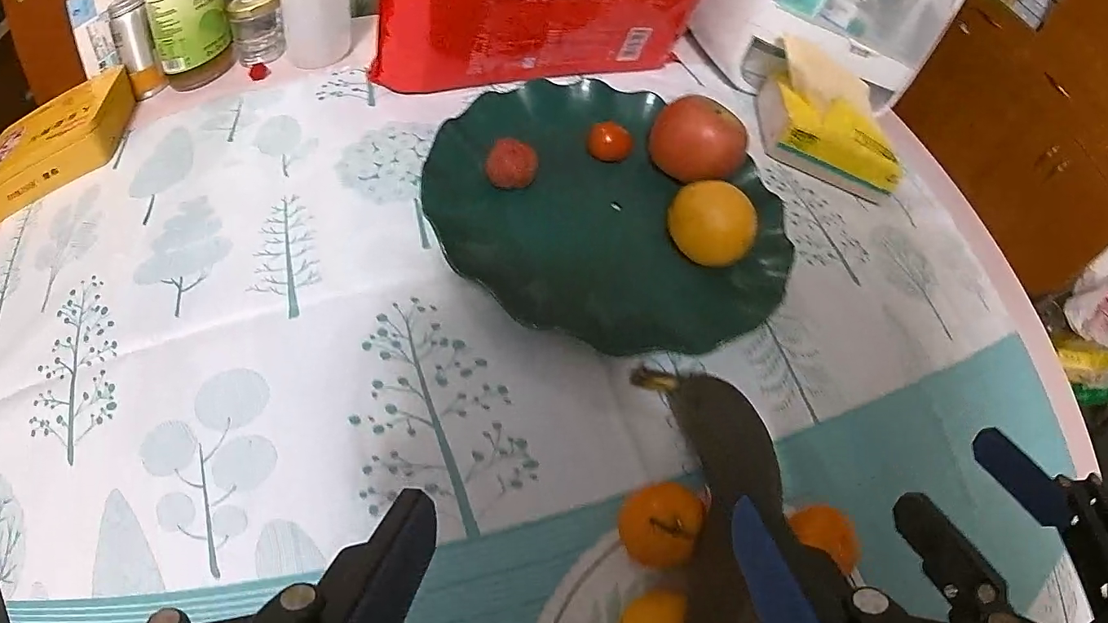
Input: Which is more compact in actual size, the large red apple at (696, 138) or the round orange at (660, 521)?
(A) the round orange
(B) the large red apple
Output: (A)
Input: Which direction on screen, down or up, brings the round orange at (660, 521) to the large red apple at (696, 138)?
(A) down
(B) up
Output: (B)
Input: Relative to the large red apple at (696, 138), is the scalloped plastic plate at (574, 252) up or down in the image?
(A) down
(B) up
Output: (A)
Input: quick depth q: does the large red apple at (696, 138) need to go farther from the cam or closer to the cam to get to the round orange at (660, 521)?
(A) closer
(B) farther
Output: (A)
